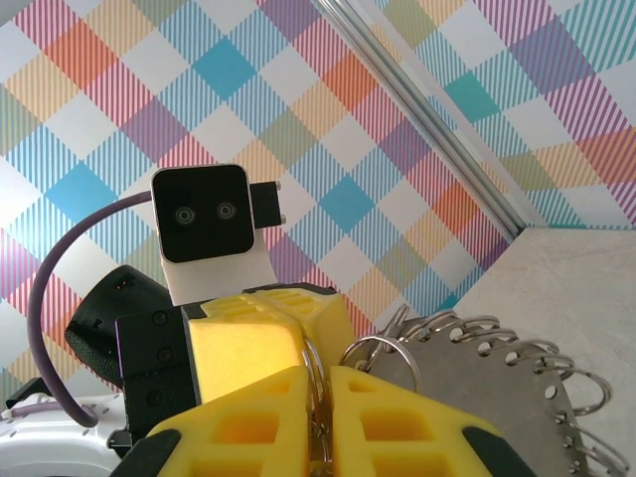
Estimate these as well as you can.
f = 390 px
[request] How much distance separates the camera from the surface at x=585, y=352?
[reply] 500 millimeters
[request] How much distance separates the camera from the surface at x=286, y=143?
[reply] 765 millimeters
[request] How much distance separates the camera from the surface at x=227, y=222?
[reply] 180 millimeters
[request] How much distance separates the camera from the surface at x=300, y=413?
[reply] 69 millimeters
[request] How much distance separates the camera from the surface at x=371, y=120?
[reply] 799 millimeters
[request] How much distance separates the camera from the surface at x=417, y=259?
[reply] 835 millimeters
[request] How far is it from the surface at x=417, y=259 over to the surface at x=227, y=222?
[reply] 708 millimeters
